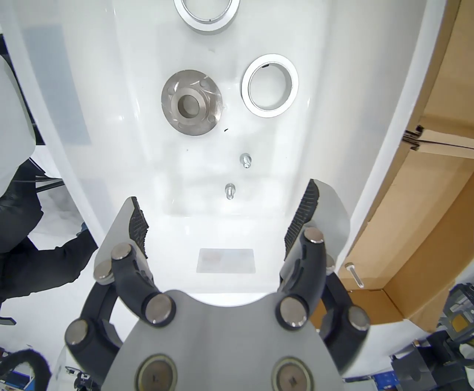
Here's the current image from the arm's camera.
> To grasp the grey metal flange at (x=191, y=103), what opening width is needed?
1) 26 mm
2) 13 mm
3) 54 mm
3
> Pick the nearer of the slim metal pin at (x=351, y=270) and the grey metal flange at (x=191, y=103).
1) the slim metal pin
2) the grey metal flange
2
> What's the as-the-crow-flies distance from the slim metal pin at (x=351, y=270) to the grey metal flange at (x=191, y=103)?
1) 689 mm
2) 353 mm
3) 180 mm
2
